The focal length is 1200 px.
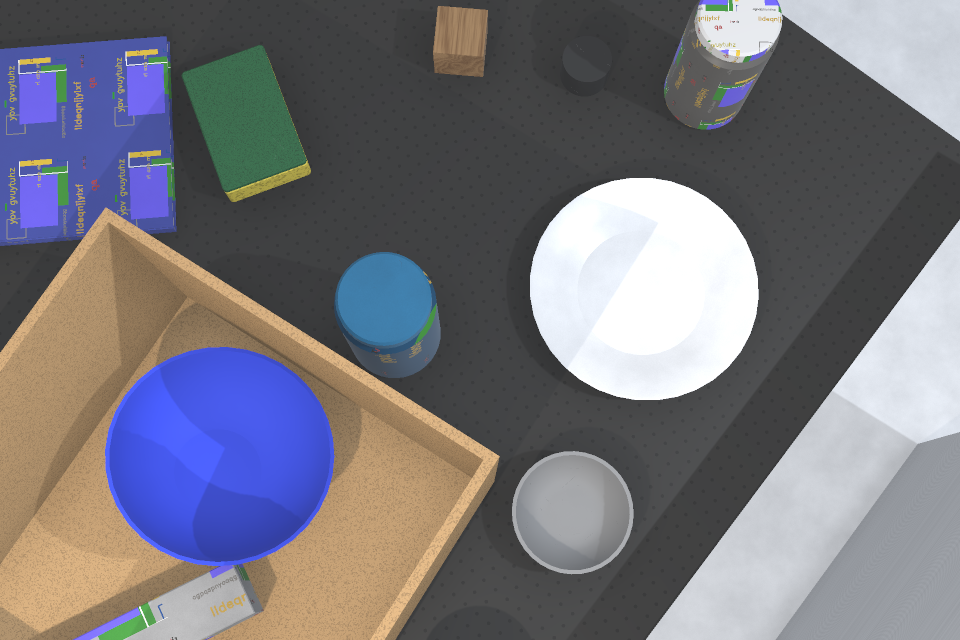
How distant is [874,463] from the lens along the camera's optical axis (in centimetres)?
175.2

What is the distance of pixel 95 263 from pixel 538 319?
34.8cm

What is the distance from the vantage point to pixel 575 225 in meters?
0.985

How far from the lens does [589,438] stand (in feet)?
3.167

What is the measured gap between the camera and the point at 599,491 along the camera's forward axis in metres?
0.950

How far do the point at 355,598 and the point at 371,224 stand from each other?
0.997ft

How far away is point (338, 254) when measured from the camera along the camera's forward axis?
99.6cm

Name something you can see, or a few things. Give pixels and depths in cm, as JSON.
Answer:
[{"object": "plate", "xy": [644, 289], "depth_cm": 98.6}]

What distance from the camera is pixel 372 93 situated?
1025mm

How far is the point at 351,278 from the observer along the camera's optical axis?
0.852m

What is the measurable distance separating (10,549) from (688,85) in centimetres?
64.7

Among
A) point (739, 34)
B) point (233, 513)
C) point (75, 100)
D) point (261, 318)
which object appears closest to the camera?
point (261, 318)

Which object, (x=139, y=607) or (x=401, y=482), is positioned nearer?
(x=139, y=607)

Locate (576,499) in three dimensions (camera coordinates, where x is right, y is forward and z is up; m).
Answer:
(0.077, 0.951, -0.142)

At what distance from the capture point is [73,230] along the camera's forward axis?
3.238ft

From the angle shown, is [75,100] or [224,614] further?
[75,100]

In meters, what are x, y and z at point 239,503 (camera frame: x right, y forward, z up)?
(-0.188, 0.937, -0.143)

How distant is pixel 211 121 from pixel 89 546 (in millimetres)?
354
